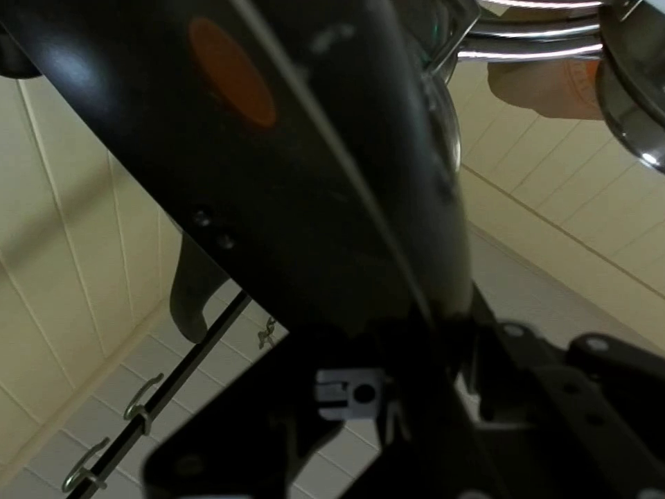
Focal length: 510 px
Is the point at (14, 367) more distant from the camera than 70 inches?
no
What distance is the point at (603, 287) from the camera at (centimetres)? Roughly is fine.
It's about 151 centimetres away.
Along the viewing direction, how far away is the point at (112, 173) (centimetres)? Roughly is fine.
It's about 66 centimetres away.
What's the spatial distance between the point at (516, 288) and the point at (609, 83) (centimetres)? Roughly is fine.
106 centimetres
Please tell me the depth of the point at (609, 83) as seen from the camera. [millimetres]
That's 535 millimetres.
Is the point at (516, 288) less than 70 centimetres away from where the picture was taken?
no
